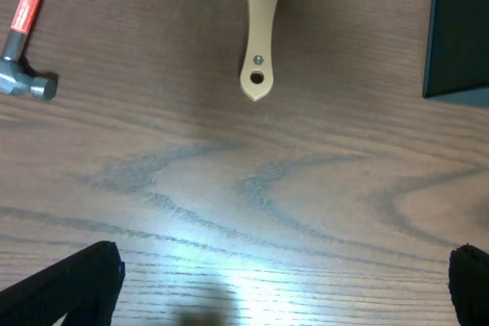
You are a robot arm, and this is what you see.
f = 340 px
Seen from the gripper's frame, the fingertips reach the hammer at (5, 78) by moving 19cm left, 1cm up and 15cm forward.
